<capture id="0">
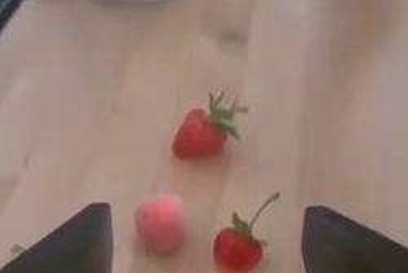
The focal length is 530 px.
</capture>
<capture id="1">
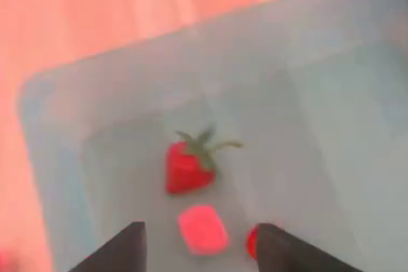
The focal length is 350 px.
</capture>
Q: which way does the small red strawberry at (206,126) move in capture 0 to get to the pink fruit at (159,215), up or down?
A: Down
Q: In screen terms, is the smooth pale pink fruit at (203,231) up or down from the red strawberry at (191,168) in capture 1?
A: Down
